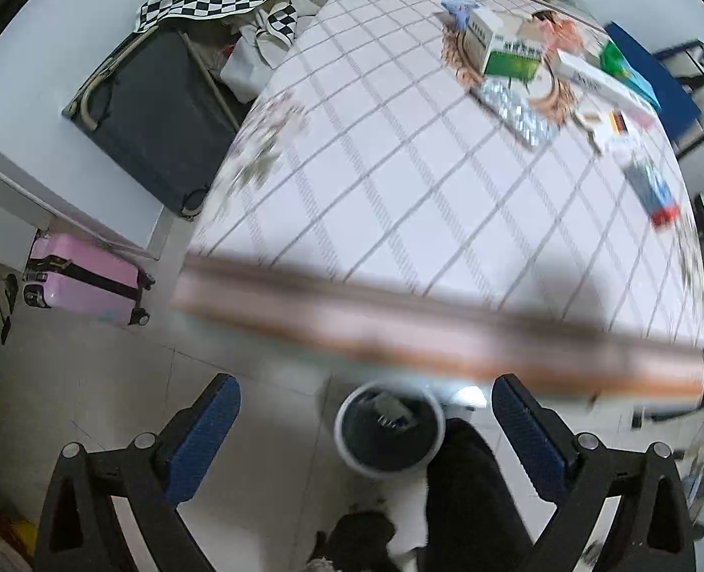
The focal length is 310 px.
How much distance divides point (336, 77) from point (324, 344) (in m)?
0.32

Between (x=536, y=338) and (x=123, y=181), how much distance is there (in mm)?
1159

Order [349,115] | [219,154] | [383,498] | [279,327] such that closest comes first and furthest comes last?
[279,327] → [349,115] → [383,498] → [219,154]

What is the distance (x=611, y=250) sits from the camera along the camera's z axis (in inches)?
9.42

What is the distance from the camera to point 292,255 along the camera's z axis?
26.1cm

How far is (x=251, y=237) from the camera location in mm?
268

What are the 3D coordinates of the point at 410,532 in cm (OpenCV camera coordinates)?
(18.2, 81.4, 76.4)

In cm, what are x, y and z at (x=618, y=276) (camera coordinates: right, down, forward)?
(27.5, -1.0, 23.2)

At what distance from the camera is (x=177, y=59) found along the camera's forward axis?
0.64 meters

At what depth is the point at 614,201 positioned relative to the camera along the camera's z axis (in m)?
0.25

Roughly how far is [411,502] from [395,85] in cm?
106.0

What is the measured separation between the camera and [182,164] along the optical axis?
2.944ft

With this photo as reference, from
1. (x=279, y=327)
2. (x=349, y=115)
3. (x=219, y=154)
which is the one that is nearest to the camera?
(x=279, y=327)

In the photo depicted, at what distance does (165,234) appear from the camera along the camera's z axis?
1075 mm

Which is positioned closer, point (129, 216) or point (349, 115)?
point (349, 115)

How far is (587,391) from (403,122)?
0.33 metres

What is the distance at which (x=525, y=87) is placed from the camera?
30.5 cm

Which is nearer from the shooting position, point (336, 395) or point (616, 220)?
point (616, 220)

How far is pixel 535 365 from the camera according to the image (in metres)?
0.22

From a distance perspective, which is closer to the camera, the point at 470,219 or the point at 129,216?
the point at 470,219

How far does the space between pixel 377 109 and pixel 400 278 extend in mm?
195

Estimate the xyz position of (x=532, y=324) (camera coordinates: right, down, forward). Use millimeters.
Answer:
(153, 33, 229)

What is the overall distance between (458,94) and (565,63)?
0.727ft
